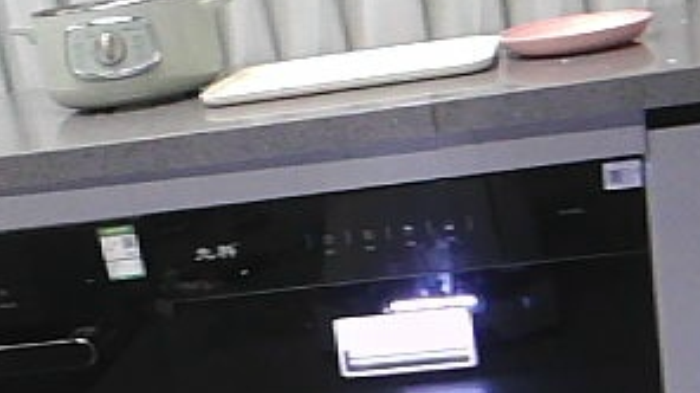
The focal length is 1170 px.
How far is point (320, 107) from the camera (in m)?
1.360
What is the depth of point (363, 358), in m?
1.405
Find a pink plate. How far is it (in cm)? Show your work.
Pixel: (590, 27)
Edges: (505, 45), (647, 22)
Span in the image = sqrt((647 - 505)**2 + (45 - 22)**2) = 144 px
Physical span ~ 17.6 cm
Distance = focal length * physical span / span in the image = 1170 * 17.6 / 144 = 143.0 cm
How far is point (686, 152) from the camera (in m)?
1.277
